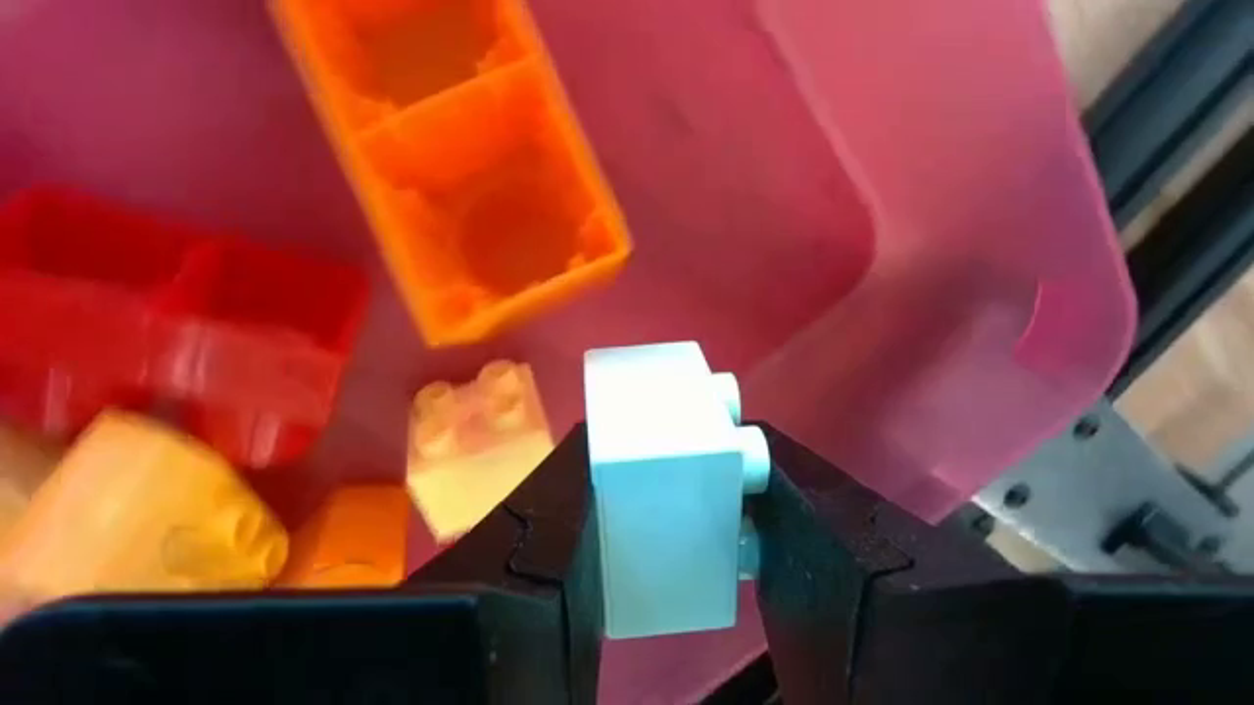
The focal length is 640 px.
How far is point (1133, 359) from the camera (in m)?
0.197
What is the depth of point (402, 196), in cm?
9.6
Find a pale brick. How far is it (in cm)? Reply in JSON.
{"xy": [663, 488], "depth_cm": 8.4}
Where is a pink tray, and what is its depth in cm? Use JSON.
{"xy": [921, 255], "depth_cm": 17.7}
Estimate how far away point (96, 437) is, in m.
0.112
